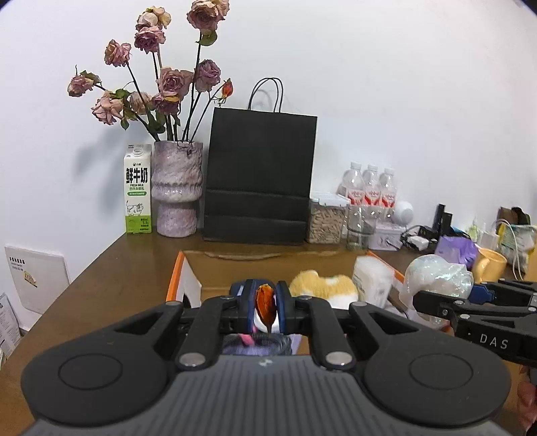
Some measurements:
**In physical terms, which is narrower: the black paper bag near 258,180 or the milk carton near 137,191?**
the milk carton

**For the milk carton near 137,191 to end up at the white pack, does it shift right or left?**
right

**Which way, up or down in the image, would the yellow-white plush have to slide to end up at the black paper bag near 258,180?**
up

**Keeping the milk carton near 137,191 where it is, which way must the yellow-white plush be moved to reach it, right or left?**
left

